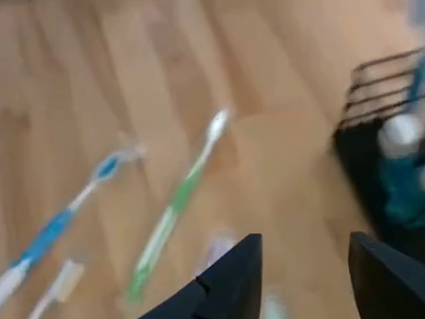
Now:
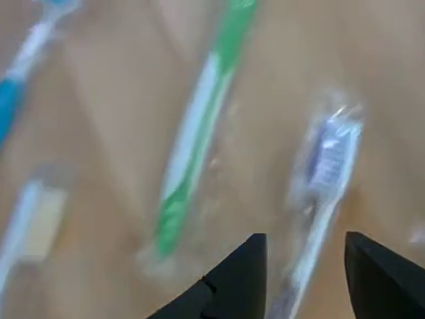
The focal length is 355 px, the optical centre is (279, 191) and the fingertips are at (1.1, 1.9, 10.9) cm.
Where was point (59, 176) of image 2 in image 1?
[82, 258]
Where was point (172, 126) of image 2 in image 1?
[146, 236]
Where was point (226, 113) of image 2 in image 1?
[173, 232]
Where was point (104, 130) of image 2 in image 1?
[111, 237]
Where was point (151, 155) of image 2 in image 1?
[133, 249]
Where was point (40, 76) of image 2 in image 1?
[84, 210]
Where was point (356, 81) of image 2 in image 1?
[235, 223]
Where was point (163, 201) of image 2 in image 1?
[136, 272]
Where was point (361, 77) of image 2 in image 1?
[239, 221]
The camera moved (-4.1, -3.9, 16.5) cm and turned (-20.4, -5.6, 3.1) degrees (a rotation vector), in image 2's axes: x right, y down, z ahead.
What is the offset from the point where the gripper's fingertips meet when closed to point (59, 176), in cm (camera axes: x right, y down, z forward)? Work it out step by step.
Same point in image 1: (82, 258)
Lens distortion: small
Without the rotation = (82, 258) rotated by (20.4, 5.6, -3.1) degrees = (127, 139)
Parallax in x = 127 - 59 = 68 px
Pixels from centre = 127 - 279 = -152 px
Depth = (focal length * move right - pixels from centre * move ahead) / parallax = (355 * (-4.1) - (-152) * 16.5) / 68 = (-1455.5 - (-2508)) / 68 = 1052.5 / 68 = 15.5 cm
Right of the camera ≈ -9.8 cm
Down from the camera ≈ -0.7 cm
From the fingertips = (right, down, depth) - fingertips = (-9.8, -0.7, 15.5) - (1.1, 1.9, 10.9) = (-10.9, -2.6, 4.6) cm
Between the fingers? no
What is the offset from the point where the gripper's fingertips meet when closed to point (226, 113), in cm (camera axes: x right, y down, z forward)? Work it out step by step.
Same point in image 1: (173, 232)
Lens distortion: small
Without the rotation = (173, 232) rotated by (20.4, 5.6, -3.1) degrees = (207, 109)
Parallax in x = 207 - 226 = -19 px
Pixels from centre = 207 - 279 = -72 px
Depth = (focal length * move right - pixels from centre * move ahead) / parallax = (355 * (-4.1) - (-72) * 16.5) / (-19) = (-1455.5 - (-1188)) / (-19) = -267.5 / (-19) = 14.1 cm
Right of the camera = (x - centre x) * depth / focal length = (226 - 279) * 14.1 / 355 = -2.1 cm
Down from the camera = (y - centre y) * depth / focal length = (113 - 191) * 14.1 / 355 = -3.1 cm
From the fingertips = (right, down, depth) - fingertips = (-2.1, -3.1, 14.1) - (1.1, 1.9, 10.9) = (-3.2, -5.0, 3.2) cm
Between the fingers? no
